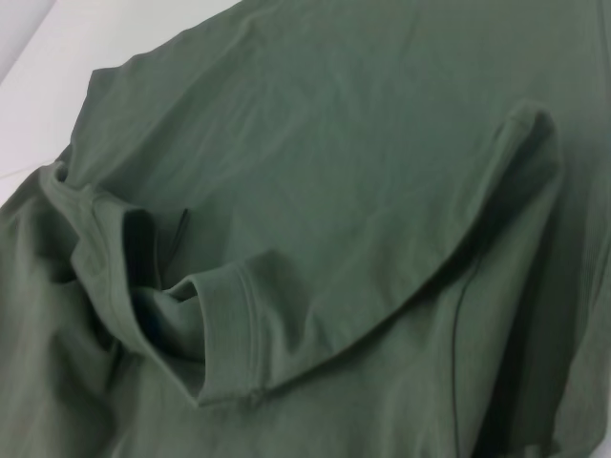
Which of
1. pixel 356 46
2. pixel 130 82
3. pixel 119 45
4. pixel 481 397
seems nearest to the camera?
pixel 481 397

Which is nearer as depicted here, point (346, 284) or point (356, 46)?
point (346, 284)

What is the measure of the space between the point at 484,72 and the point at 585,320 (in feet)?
0.519

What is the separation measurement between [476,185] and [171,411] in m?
0.194

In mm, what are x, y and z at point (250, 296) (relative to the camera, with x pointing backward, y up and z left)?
(-311, -35, 32)

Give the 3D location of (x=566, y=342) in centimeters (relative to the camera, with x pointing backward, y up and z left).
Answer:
(-21.4, -4.0, -9.4)

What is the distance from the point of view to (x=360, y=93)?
1.217 feet

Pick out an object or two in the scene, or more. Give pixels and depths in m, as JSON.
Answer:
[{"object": "ribbed collar", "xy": [230, 324], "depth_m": 0.304}, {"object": "shirt", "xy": [333, 142], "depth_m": 0.357}]

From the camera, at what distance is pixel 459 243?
0.853 ft

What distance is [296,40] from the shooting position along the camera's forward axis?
18.13 inches

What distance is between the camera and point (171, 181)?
443 millimetres

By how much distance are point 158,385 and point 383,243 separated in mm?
148

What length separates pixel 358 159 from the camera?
335mm

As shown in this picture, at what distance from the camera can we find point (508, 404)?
212 mm

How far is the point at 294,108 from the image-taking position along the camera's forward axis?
40.5 centimetres

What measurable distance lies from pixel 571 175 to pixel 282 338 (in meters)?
0.153

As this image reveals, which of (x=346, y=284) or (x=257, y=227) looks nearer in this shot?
(x=346, y=284)

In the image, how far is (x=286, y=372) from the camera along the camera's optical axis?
27.7 centimetres
